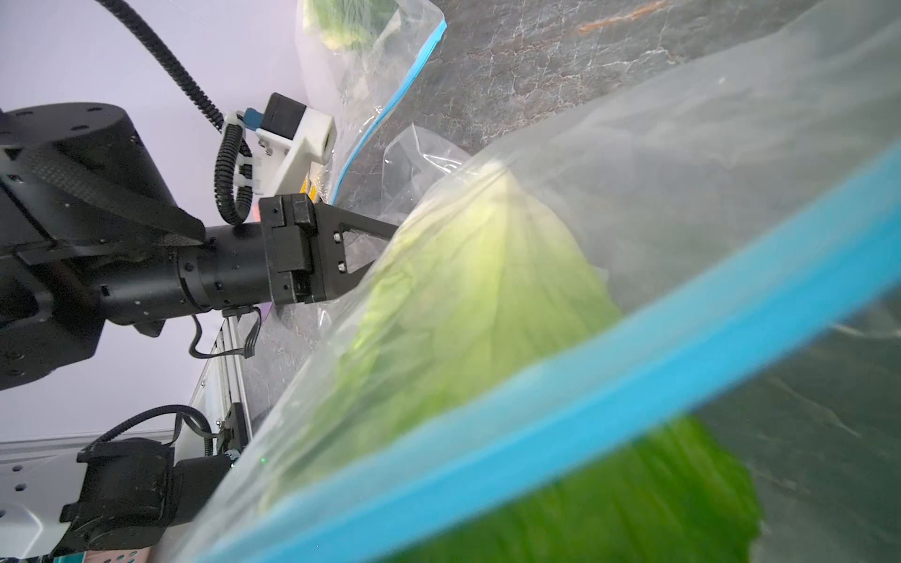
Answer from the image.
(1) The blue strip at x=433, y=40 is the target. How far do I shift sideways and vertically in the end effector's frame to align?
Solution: 1.7 centimeters left / 13.0 centimeters up.
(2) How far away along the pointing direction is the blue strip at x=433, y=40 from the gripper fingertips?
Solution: 23.0 centimeters.
